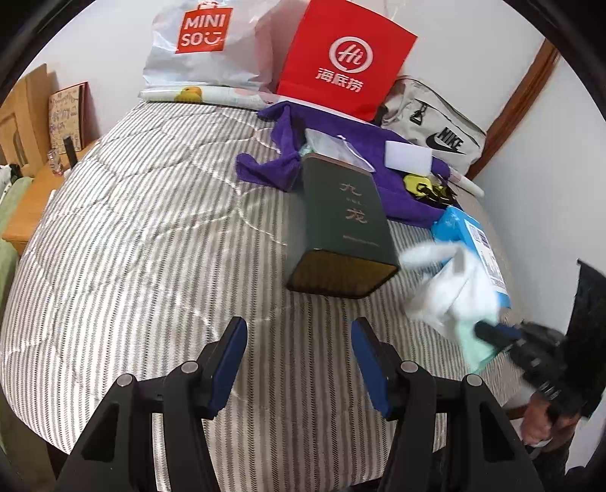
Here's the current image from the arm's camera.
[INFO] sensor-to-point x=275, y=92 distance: 40 cm.
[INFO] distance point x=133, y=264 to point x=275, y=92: 44 cm.
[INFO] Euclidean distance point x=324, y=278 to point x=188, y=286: 11 cm.
